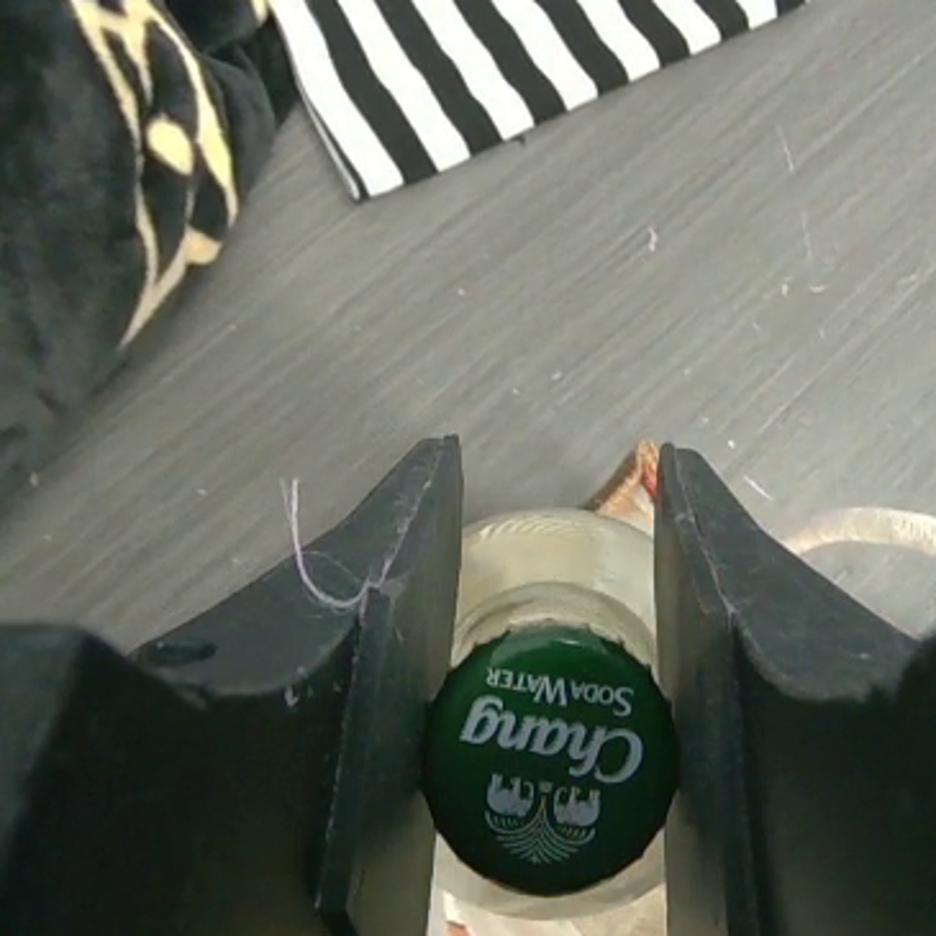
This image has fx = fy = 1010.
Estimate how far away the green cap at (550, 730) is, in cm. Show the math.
Actual size: about 2.6 cm
Edges: (550, 626), (550, 893)
Apparent size = 893 - 626 = 267 px
Depth = focal length * actual size / apparent size = 1010 * 2.6 / 267 = 9.8 cm
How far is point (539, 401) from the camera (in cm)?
49.0
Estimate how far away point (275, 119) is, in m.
0.513
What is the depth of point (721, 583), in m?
0.092
